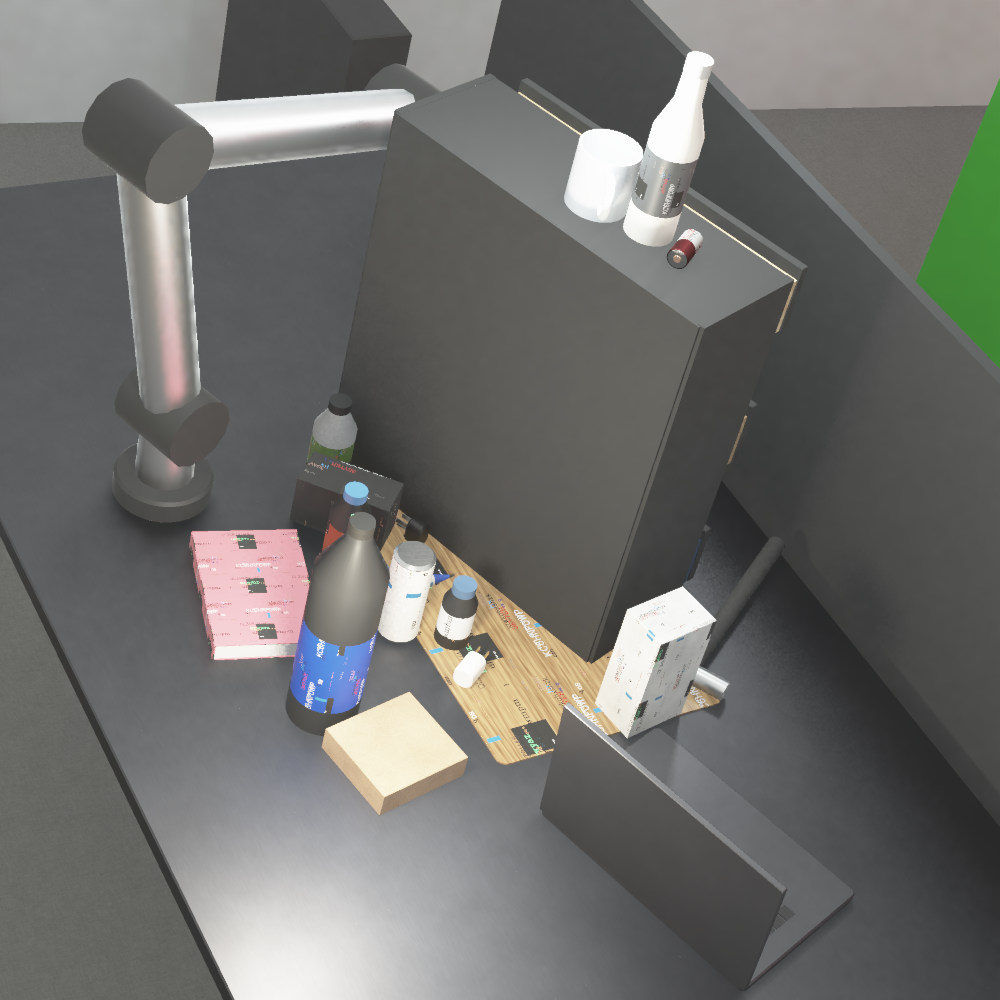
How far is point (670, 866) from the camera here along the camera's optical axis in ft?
7.697

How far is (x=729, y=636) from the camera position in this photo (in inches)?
109.79

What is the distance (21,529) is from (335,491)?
398 millimetres

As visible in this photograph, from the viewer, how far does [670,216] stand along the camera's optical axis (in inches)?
95.15

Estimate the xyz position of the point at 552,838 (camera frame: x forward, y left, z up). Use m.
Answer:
(2.473, -0.061, -0.395)

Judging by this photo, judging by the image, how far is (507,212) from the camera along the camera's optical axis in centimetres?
247.6

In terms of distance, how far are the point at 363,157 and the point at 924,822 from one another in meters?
1.475

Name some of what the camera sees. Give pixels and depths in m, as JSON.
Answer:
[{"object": "bottle", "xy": [338, 629], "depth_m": 2.398}]

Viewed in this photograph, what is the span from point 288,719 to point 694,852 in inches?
20.85

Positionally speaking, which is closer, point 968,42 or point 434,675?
point 434,675

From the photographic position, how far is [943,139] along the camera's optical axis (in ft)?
18.886

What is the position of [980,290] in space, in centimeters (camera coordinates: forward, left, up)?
(488.7, -110.8, 48.3)

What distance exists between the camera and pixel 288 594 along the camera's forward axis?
2.645 metres

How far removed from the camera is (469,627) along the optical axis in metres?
2.647

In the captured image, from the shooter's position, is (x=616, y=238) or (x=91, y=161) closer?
(x=616, y=238)

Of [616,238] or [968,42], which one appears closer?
[616,238]

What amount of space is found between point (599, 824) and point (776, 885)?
0.863 ft

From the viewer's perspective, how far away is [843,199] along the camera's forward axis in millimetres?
5420
